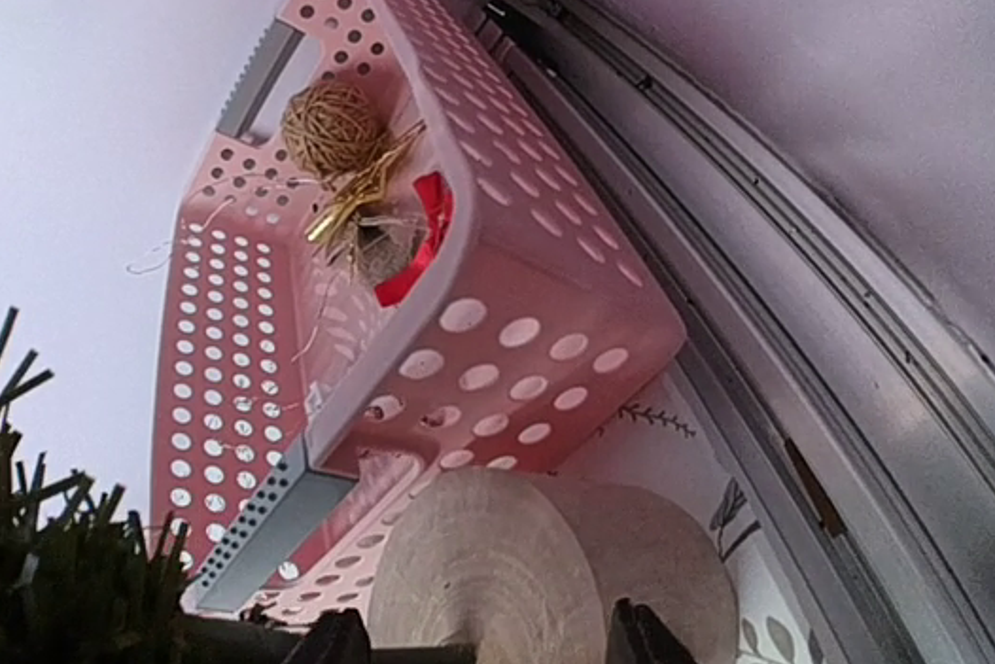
Would you say the pink basket @ (536,322) is to the left of my fingertips?
a: Yes b: No
b: No

If the robot picked up the pink basket @ (536,322) and set it down at the twine ball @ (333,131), would the object move farther from the camera or closer to the camera?
a: closer b: farther
b: farther

With the twine ball as the goal, is the required motion of the pink basket @ (536,322) to the left or to the right in the image?
a: right b: left
b: left

As seen in this image, should the gripper go down or up to get clear of the pink basket @ (536,322)?
a: down b: up
a: down

If you start at the pink basket @ (536,322) and move toward the twine ball in the picture, do you go down or up?
a: down b: up
b: up

